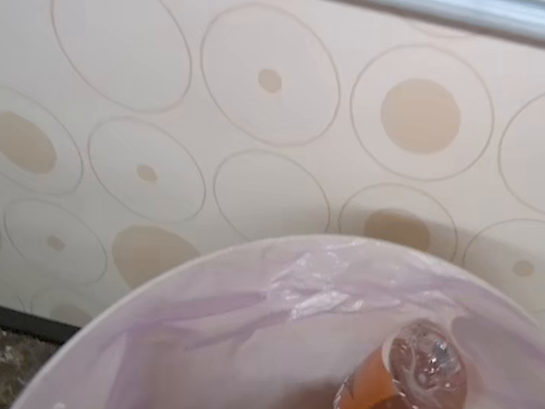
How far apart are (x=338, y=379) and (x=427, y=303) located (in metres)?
0.095

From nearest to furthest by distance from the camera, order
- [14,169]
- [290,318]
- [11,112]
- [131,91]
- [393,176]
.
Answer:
1. [290,318]
2. [393,176]
3. [131,91]
4. [11,112]
5. [14,169]

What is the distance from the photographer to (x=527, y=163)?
0.342 meters

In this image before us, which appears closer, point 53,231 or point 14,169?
point 14,169

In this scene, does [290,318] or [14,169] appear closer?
[290,318]

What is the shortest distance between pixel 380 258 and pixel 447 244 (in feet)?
0.489

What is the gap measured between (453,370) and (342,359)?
0.082 metres

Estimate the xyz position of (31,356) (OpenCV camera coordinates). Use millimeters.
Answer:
(-233, 146, 608)

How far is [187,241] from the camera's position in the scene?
527 millimetres

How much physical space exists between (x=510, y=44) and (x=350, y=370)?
0.226 metres

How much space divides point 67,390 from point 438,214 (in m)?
0.277

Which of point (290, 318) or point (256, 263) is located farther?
point (290, 318)

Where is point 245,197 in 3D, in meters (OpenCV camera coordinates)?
(-0.017, -0.005, 0.467)

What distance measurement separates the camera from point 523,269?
399mm

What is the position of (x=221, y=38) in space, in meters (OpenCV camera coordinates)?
(-0.030, -0.108, 0.383)

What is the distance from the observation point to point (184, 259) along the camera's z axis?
0.543 metres

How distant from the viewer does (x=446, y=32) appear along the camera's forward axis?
0.314 metres

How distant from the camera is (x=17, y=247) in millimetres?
616

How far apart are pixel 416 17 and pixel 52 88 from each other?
299 millimetres

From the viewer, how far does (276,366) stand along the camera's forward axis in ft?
1.139

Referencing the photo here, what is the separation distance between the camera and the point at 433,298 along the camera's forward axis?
0.291 metres

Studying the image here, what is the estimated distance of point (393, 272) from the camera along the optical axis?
0.962 ft

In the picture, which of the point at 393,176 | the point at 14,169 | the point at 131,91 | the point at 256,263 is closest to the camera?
the point at 256,263
